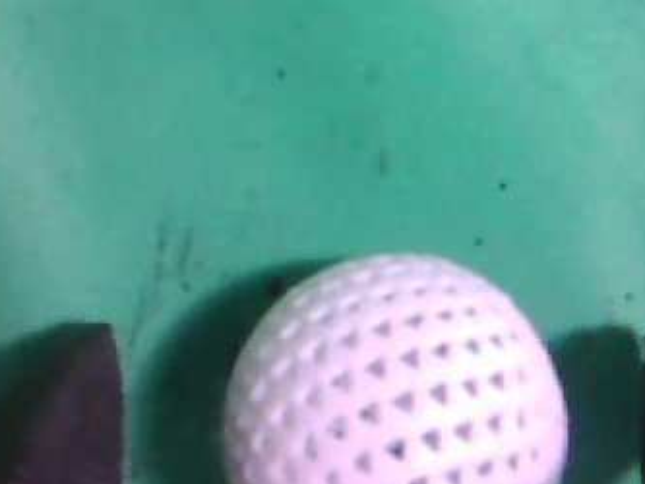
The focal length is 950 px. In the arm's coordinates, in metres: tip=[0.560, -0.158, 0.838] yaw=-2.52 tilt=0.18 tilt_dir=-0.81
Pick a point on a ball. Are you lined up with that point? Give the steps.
Ball: pixel (394, 428)
Going straight down, the gripper lands at: (374, 317)
Error right in the image ≈ 0.002 m
Error up in the image ≈ -0.004 m
Image right, in the arm's axes = (cos(yaw), sin(yaw)) = (cos(-2.52), sin(-2.52)) = (-0.813, -0.582)
Image up, in the arm's axes = (-sin(yaw), cos(yaw)) = (0.582, -0.813)
Move = error right × image right + error up × image up = 0.002 × (-0.813, -0.582) + (-0.004) × (0.582, -0.813) = (-0.004, 0.002) m
Goal = tip + move = (0.560, -0.158) + (-0.004, 0.002) = (0.556, -0.156) m
Distance to move = √((-0.004)² + 0.002²) = 0.004 m
Lined up (within 0.02 m)? 0.004 < 0.02, so yes
